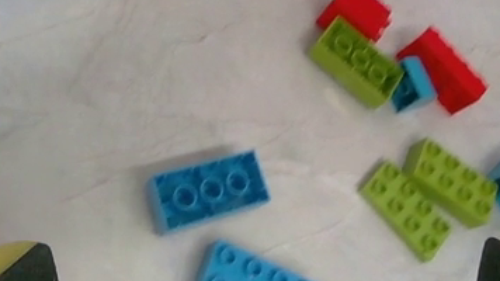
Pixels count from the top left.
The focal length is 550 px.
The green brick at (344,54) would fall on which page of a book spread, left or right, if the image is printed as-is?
Right
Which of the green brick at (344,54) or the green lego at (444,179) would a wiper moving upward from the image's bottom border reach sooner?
The green lego
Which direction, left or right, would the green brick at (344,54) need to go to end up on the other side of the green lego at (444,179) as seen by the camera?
Right
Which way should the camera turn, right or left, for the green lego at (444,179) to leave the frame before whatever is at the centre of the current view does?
Left
